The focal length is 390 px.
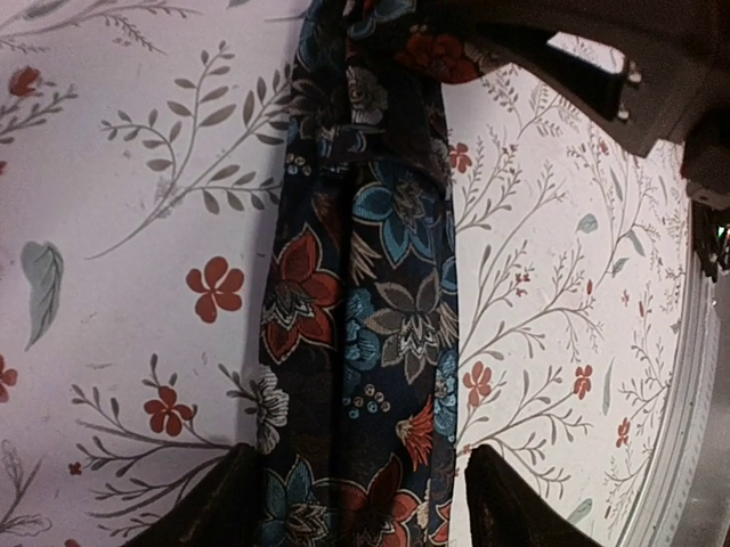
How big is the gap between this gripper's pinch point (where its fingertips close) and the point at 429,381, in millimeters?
29

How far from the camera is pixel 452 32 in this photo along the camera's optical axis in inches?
3.98

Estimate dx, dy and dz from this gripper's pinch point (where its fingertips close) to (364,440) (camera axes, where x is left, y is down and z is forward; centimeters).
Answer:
(0.0, -0.9, -0.4)

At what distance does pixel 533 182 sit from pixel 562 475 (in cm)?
14.1

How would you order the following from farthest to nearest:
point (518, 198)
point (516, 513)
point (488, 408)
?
point (518, 198) → point (488, 408) → point (516, 513)

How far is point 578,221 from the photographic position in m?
0.182

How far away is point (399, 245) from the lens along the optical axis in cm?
10.4

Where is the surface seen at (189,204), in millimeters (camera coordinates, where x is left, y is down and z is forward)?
(48, -18, 100)

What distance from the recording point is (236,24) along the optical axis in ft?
0.377

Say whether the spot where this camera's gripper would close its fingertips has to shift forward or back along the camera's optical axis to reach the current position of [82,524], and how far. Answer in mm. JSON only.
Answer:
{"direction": "back", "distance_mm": 23}

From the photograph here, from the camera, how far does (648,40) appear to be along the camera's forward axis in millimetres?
50

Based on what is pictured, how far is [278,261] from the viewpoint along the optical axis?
100 millimetres

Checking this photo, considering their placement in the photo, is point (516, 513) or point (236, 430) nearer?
point (516, 513)

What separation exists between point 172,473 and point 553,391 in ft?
0.498

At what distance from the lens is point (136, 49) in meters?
0.098

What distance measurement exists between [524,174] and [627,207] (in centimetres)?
11.5

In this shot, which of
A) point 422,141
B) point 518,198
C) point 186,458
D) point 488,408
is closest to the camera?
point 186,458

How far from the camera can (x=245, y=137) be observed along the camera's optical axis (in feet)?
0.363

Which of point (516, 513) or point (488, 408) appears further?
point (488, 408)

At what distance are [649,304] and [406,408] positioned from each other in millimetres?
219

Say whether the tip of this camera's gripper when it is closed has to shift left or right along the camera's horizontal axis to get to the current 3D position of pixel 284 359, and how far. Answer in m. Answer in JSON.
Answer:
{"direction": "left", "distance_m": 0.019}

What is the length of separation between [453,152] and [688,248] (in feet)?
0.991

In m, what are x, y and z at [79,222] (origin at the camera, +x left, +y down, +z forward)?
(0.076, -0.012, 0.085)

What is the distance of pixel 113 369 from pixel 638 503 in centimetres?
30.2

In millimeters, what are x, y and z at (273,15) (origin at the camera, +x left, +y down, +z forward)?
(33, -94, 122)

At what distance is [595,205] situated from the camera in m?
0.194

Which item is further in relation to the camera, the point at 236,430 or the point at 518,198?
the point at 518,198
